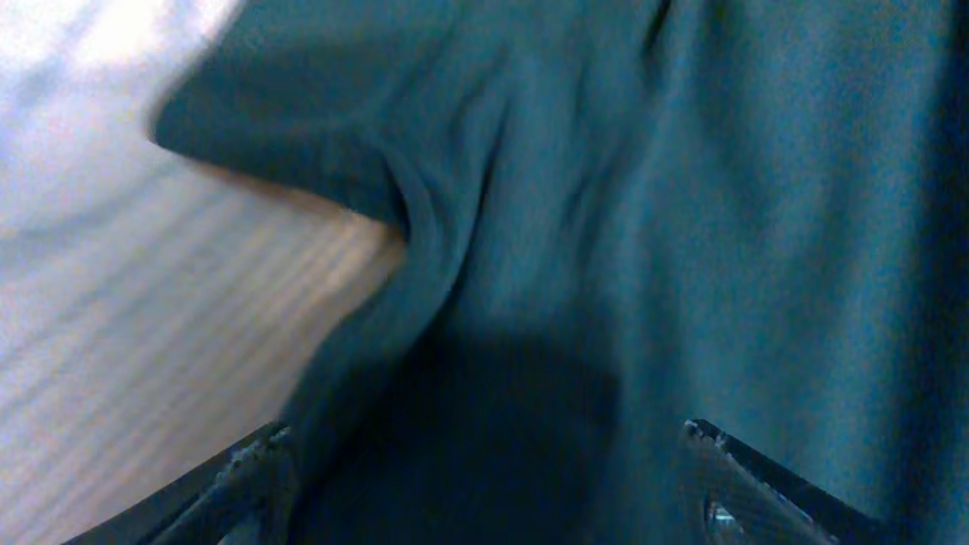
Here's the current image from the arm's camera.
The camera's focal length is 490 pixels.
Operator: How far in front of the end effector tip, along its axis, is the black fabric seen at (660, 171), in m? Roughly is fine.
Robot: Approx. 0.06 m.
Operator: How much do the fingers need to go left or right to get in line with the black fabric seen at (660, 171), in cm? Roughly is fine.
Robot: 5 cm to the right.
